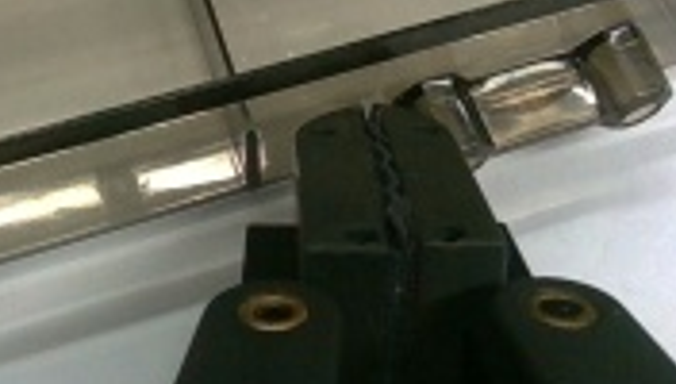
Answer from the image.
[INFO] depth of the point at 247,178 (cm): 10.4
